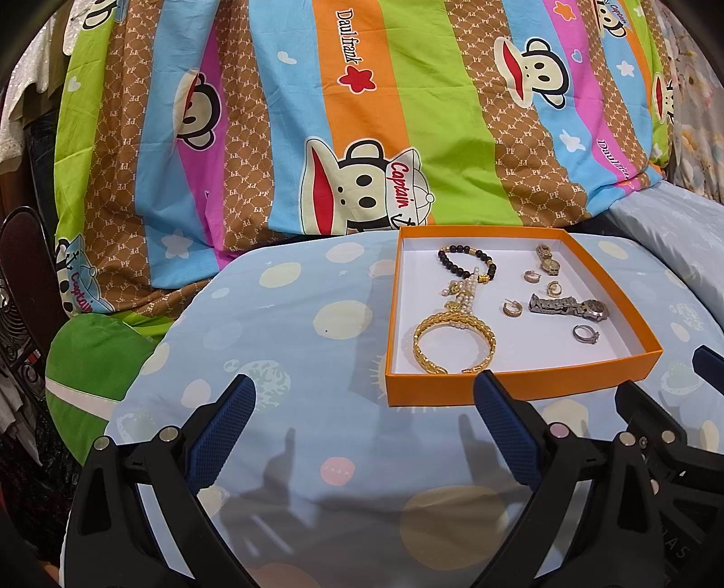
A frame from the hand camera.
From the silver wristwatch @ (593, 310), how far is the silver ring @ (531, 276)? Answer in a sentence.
The silver wristwatch @ (593, 310) and the silver ring @ (531, 276) sit about 78 millimeters from each other.
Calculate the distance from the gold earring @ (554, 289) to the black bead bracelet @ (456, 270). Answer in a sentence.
Taking depth into account, the gold earring @ (554, 289) and the black bead bracelet @ (456, 270) are 103 millimeters apart.
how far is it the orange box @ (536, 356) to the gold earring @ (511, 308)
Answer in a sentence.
As the crow flies, the orange box @ (536, 356) to the gold earring @ (511, 308) is 56 millimeters.
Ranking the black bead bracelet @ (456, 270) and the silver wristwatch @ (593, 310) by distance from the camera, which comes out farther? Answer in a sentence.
From the camera's viewpoint, the farther of the black bead bracelet @ (456, 270) and the silver wristwatch @ (593, 310) is the black bead bracelet.
